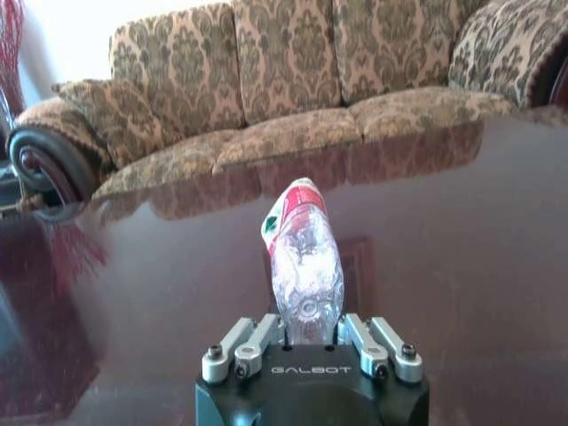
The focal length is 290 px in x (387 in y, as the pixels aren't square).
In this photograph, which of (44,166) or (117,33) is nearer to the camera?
(44,166)

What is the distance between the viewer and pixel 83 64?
189.7 centimetres

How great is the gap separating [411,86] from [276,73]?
67.1 centimetres

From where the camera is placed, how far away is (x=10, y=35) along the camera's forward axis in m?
1.80

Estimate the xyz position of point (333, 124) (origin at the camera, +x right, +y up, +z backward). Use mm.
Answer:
(170, 259, -1068)

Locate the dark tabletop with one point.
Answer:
(461, 266)

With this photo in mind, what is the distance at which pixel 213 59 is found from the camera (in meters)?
1.52

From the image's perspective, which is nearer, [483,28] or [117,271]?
[117,271]

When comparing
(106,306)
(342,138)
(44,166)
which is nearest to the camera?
(106,306)

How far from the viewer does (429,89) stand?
4.193 feet

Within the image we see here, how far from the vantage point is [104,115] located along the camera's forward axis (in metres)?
1.24

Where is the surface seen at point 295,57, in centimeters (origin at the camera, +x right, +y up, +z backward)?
(3.9, 61.6, -147.1)

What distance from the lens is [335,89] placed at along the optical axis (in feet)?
4.79

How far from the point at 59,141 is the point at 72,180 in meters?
0.12

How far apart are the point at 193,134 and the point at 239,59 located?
0.39 meters

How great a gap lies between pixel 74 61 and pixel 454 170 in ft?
7.66

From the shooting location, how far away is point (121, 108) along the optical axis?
128.8 cm

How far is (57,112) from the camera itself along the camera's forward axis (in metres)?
1.21
